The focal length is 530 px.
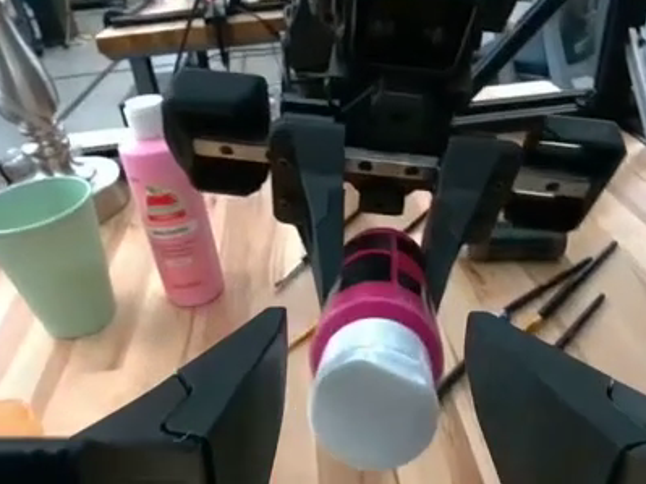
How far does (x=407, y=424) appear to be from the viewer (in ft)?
0.349

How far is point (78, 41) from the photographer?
16.793ft

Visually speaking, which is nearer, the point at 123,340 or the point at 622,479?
the point at 622,479

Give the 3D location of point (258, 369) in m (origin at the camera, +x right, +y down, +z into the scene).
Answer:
(-0.010, 0.019, 0.079)

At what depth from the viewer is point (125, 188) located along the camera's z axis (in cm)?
60.2

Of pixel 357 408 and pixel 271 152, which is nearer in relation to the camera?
pixel 357 408

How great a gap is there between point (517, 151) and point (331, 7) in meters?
0.171

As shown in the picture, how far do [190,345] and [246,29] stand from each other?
1337 millimetres

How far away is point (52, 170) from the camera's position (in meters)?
0.558

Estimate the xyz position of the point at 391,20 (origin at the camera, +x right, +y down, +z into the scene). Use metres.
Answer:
(0.025, -0.083, 0.197)

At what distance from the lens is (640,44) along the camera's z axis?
0.605 m

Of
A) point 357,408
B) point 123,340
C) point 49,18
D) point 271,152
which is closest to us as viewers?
point 357,408

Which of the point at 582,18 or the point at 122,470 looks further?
the point at 582,18

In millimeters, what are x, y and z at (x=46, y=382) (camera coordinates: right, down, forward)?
(-197, 100, 372)

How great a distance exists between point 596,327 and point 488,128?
363 millimetres

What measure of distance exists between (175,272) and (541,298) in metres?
0.282

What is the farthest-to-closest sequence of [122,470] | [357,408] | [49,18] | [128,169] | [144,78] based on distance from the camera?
[49,18] > [144,78] > [128,169] > [357,408] > [122,470]

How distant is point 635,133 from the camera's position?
2.064ft

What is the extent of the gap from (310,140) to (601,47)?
1.895 ft

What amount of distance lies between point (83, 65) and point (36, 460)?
5.062 m

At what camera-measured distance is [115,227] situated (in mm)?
558

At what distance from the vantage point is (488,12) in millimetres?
194

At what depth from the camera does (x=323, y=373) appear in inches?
4.20
